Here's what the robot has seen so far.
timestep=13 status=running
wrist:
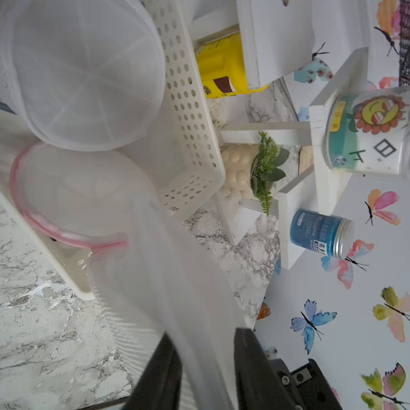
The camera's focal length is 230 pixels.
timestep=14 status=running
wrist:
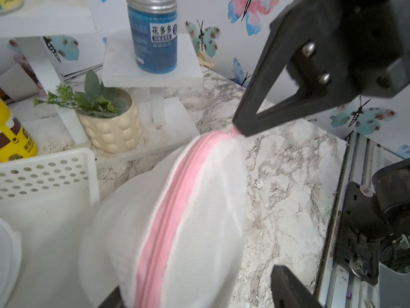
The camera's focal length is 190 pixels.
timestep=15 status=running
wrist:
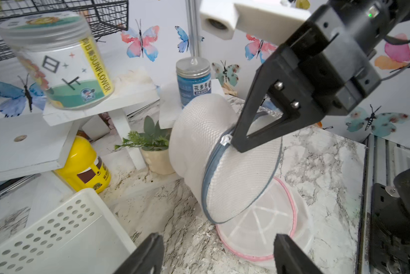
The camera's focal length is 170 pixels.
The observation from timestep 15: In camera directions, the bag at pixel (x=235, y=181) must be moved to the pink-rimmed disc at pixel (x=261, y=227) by 5.8 cm right, 9.9 cm down and 11.2 cm forward.
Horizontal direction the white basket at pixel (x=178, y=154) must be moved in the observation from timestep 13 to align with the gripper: right.
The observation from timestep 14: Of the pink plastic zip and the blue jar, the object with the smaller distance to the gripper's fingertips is the pink plastic zip.
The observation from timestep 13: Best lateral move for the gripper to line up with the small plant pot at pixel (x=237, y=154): right.
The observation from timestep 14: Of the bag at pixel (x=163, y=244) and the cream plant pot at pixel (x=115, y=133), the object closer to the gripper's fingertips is the bag.
